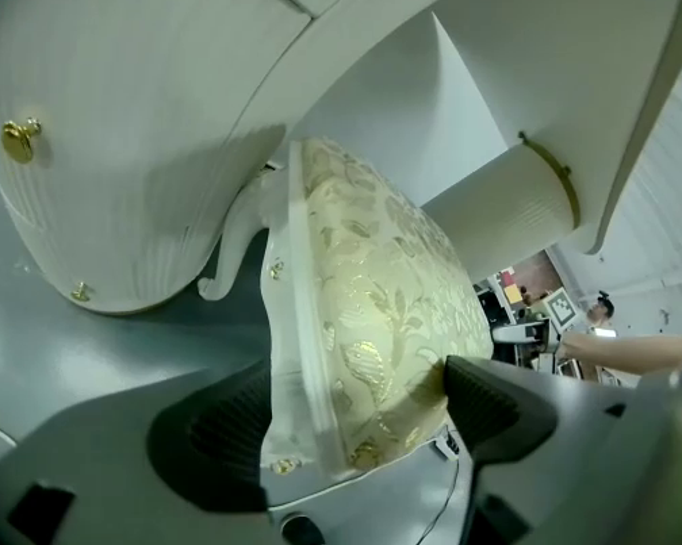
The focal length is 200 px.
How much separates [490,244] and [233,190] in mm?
511

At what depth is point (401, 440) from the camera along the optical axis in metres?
0.084

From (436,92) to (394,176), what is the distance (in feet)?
1.227

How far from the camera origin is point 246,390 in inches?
3.03

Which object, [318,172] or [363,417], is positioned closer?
[363,417]

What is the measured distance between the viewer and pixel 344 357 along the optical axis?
8.6 centimetres

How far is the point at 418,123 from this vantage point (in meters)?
0.567

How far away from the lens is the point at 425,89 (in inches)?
17.74

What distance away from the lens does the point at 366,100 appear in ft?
1.621

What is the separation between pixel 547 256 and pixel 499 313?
7.067 ft

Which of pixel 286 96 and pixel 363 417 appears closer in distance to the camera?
pixel 363 417

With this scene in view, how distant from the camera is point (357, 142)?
2.094ft

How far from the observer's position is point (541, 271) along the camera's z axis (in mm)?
3290

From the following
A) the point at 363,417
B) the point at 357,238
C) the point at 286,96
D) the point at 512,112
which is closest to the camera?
the point at 363,417

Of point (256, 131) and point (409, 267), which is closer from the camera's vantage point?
point (409, 267)

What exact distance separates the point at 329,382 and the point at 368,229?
0.265 ft

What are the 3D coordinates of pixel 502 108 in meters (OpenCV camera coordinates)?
(0.421, -0.434, 0.345)

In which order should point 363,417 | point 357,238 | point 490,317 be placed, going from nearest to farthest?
1. point 363,417
2. point 357,238
3. point 490,317

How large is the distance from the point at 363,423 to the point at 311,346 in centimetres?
4.1

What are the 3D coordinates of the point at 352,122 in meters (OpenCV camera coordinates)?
(0.029, -0.488, 0.565)

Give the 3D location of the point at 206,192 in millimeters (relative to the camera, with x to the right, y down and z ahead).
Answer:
(-133, -76, 175)

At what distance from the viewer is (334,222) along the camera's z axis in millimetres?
109

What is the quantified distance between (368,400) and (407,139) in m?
0.802
